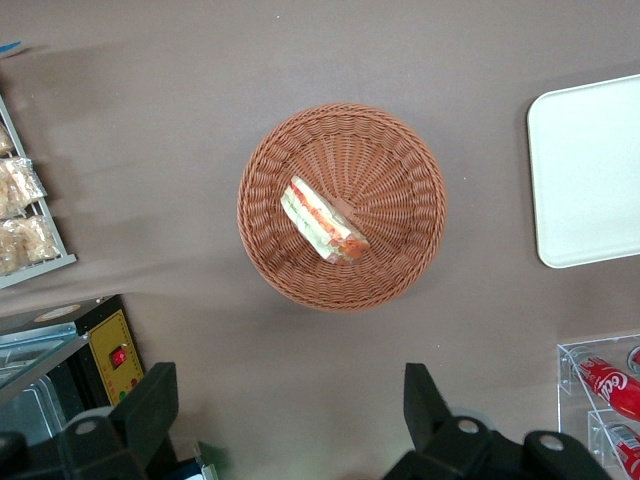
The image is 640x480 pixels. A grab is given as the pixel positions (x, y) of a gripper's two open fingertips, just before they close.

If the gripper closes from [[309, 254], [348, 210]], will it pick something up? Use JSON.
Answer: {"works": true}

